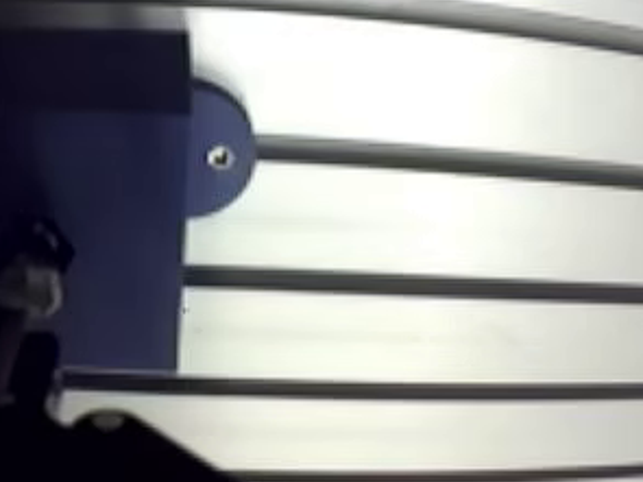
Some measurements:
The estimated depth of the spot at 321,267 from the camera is 12 inches.
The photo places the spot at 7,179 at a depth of 7 inches.
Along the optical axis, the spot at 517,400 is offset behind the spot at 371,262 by 2 inches.
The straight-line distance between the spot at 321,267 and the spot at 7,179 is 5 inches.
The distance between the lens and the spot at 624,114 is 11 inches.
